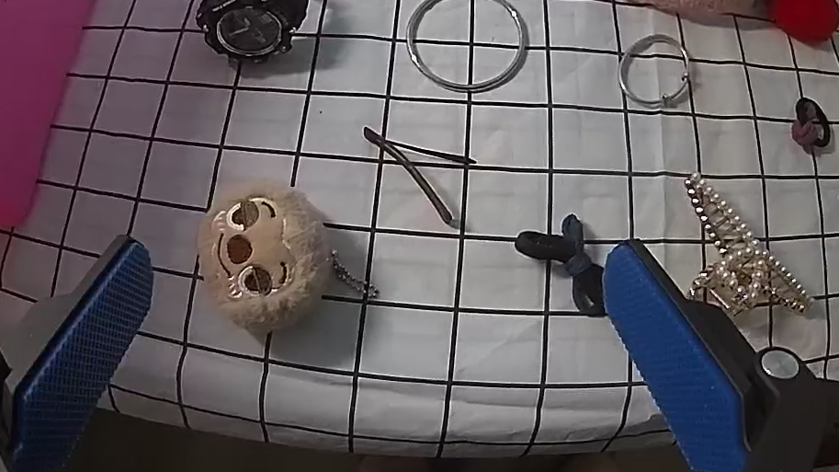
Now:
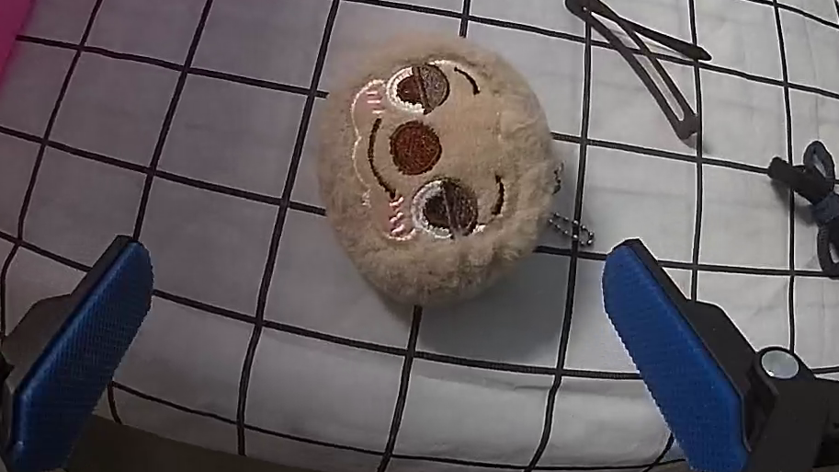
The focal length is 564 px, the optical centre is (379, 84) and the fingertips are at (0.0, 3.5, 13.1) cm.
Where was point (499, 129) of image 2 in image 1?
[282, 237]
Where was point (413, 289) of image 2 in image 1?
[244, 323]
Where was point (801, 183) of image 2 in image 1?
[541, 251]
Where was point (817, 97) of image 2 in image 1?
[583, 176]
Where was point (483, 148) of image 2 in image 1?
[273, 248]
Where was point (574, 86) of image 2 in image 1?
[367, 194]
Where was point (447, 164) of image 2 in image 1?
[254, 257]
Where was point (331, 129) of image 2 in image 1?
[203, 238]
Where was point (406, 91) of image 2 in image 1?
[236, 217]
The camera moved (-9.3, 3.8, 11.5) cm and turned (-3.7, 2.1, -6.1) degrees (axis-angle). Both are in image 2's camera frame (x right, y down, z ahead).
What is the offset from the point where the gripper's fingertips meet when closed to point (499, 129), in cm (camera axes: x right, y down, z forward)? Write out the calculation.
Match in image 1: (282, 237)
Lens distortion: small
Without the rotation = (282, 237) rotated by (3.7, -2.1, 6.1) degrees = (248, 187)
Disparity in x = 248 - 499 = -251 px
Pixels from centre = 248 - 379 = -131 px
Depth = (focal length * move right - pixels from centre * move ahead) / disparity = (564 * (-9.3) - (-131) * 11.5) / (-251) = (-5245.2 - (-1506.5)) / (-251) = -3738.7 / (-251) = 14.9 cm
Right of the camera = (x - centre x) * depth / focal length = (499 - 379) * 14.9 / 564 = 3.2 cm
Down from the camera = (y - centre y) * depth / focal length = (129 - 84) * 14.9 / 564 = 1.2 cm
From the fingertips = (right, down, depth) - fingertips = (3.2, 1.2, 14.9) - (0.0, 3.5, 13.1) = (3.2, -2.3, 1.8) cm
If I closed now, would that point be between the fingertips? no
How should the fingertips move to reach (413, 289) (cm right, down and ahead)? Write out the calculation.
Match in image 1: (244, 323)
Lens distortion: too large to triangulate
Depth by eye: about 13.6 cm
Right of the camera: about 0.8 cm
Down from the camera: about 5.2 cm
From the fingertips = (right, down, depth) - fingertips = (0.8, 5.2, 13.6) - (0.0, 3.5, 13.1) = (0.8, 1.7, 0.5) cm
If I closed now, would that point be between the fingertips? maybe
